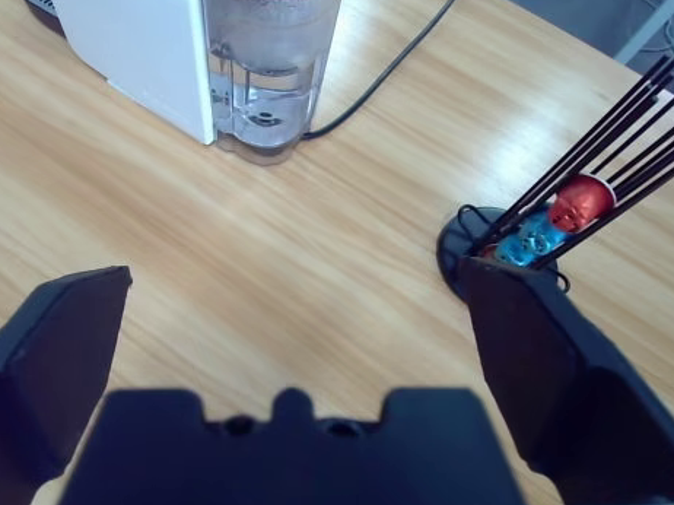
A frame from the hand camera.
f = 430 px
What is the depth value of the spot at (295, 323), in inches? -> 13.9 in
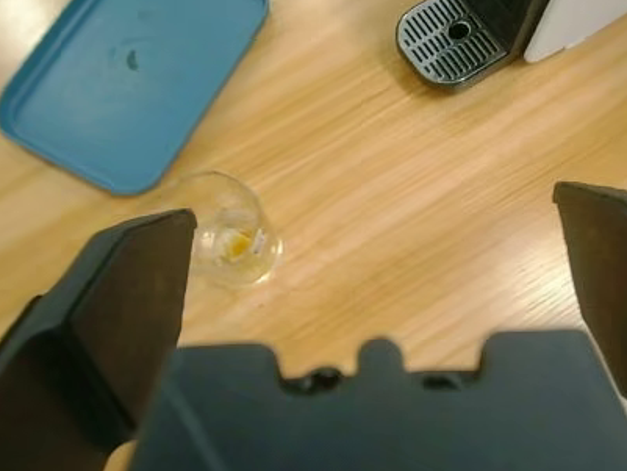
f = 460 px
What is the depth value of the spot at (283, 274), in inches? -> 15.3 in
